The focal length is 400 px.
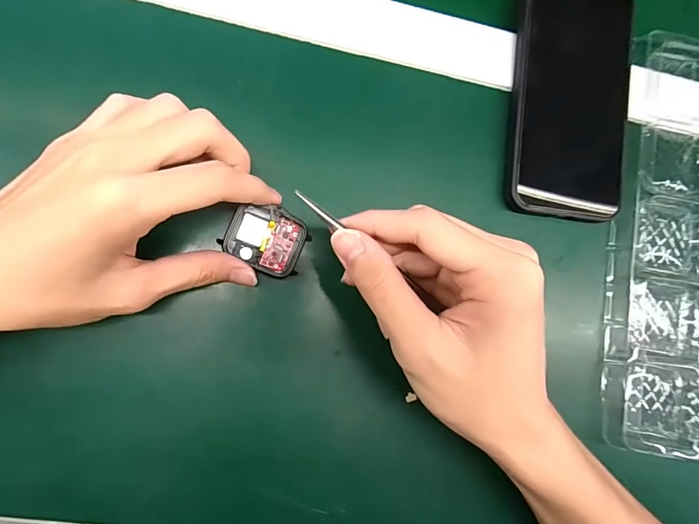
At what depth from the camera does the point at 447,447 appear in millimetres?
242

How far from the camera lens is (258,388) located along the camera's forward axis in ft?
0.802

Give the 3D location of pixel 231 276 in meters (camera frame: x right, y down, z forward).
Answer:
(-0.067, 0.008, 0.216)

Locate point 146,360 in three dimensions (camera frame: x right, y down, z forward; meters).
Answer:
(-0.117, 0.057, 0.217)

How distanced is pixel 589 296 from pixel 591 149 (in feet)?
0.319

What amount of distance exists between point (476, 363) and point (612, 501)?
110 mm

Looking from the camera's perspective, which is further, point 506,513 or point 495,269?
point 506,513

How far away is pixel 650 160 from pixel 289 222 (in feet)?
0.821

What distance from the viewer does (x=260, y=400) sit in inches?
9.62

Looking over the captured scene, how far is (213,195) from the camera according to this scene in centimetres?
18.4

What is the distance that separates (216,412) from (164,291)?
0.086m

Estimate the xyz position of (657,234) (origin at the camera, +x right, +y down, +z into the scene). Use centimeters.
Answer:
(20.7, -1.9, 29.9)

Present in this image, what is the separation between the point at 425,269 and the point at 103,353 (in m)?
0.183

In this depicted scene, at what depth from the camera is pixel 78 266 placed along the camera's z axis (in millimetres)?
161

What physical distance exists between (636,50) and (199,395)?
37.0 centimetres

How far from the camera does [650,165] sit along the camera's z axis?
0.971 feet

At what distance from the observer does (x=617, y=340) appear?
28.5 centimetres

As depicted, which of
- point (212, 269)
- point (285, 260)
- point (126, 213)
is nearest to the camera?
point (126, 213)

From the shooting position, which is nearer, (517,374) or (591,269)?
(517,374)

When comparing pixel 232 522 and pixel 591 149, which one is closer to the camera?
pixel 232 522

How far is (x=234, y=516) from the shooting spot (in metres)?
0.227

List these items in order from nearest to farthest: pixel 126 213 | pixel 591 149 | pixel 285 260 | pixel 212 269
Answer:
pixel 126 213 → pixel 212 269 → pixel 285 260 → pixel 591 149

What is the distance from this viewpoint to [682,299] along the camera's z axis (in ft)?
0.984
